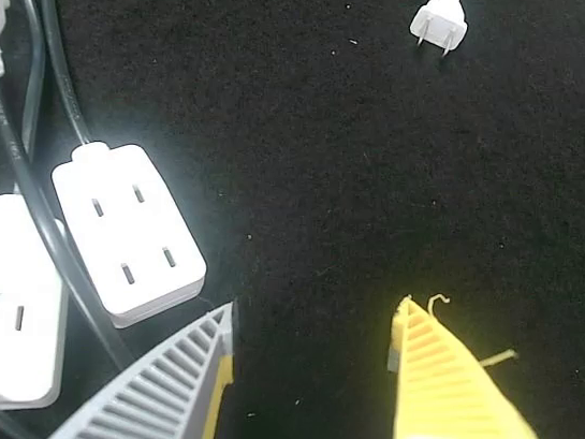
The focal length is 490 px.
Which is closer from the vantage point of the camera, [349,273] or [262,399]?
[262,399]

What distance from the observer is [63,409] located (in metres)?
0.138

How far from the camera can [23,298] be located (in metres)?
0.132

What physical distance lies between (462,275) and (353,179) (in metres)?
0.057

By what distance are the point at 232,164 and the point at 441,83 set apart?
0.374 ft

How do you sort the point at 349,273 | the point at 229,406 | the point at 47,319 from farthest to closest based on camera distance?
the point at 349,273 > the point at 229,406 > the point at 47,319

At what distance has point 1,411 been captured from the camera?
0.411ft

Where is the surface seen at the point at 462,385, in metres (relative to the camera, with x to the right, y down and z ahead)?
(0.033, 0.032, 0.094)

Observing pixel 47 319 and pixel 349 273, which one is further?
pixel 349 273

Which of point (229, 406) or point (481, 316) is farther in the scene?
point (481, 316)

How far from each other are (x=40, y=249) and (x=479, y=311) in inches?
6.12

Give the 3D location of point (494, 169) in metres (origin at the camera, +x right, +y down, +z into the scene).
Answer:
(0.091, -0.023, 0.222)

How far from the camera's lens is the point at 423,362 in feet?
0.339

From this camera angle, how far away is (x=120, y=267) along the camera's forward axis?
140 mm

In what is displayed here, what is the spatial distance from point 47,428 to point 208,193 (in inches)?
3.49

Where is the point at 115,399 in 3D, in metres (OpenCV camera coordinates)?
(-0.032, 0.033, 0.089)

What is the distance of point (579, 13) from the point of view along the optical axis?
29.1 centimetres

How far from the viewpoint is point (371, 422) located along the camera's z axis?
6.37 inches

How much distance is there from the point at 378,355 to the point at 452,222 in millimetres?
67

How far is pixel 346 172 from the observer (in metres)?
0.199

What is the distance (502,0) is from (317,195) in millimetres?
175

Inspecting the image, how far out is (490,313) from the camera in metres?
0.192

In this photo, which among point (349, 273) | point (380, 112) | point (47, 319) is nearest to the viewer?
point (47, 319)
